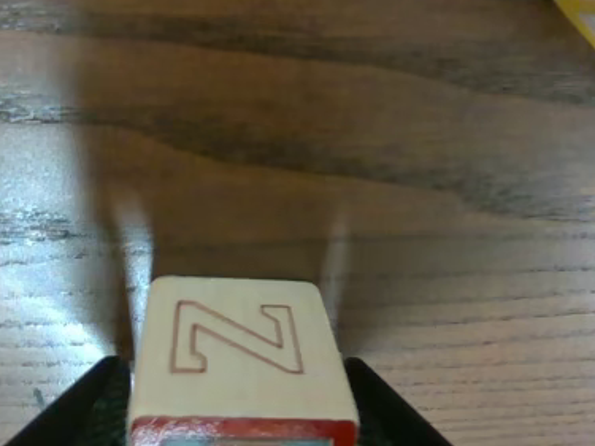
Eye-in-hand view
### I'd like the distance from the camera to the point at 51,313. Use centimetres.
Roughly 8.9 cm.

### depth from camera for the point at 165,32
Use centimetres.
Estimated at 6.9 cm.

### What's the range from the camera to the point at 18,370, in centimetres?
The camera is 9.4 cm from the point at 18,370.

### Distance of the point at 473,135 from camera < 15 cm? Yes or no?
yes

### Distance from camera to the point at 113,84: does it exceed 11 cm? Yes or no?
no

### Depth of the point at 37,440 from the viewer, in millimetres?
Roughly 60 mm from the viewpoint.

